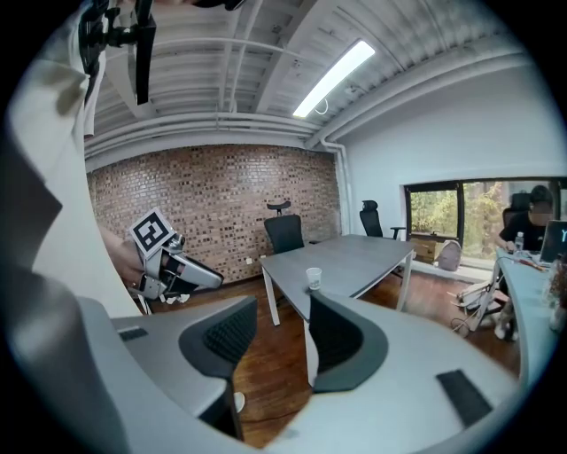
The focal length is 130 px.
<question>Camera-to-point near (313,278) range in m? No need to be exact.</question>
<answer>~0.6 m.</answer>
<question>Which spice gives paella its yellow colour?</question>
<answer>Saffron</answer>
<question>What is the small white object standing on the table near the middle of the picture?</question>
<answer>It is a white cup.</answer>
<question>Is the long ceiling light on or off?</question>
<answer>The ceiling light is on.</answer>
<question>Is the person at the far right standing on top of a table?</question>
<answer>No, the person is sitting at a desk.</answer>
